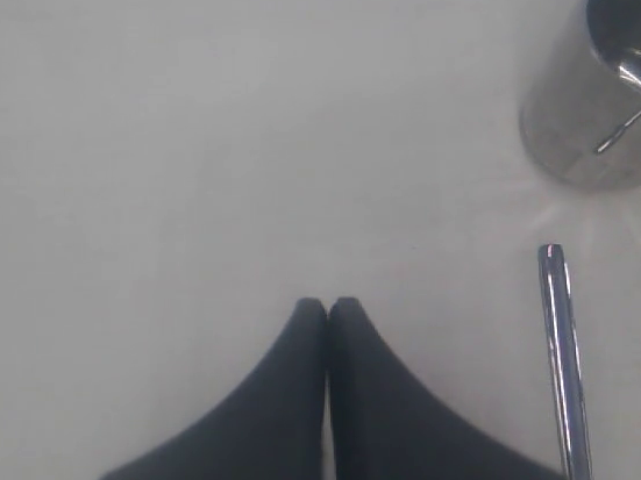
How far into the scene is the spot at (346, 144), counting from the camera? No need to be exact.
Close to 273 millimeters.
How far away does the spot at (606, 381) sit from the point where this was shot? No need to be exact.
I'd estimate 235 millimeters.
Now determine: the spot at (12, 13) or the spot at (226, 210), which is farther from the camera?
The spot at (12, 13) is the farther one.
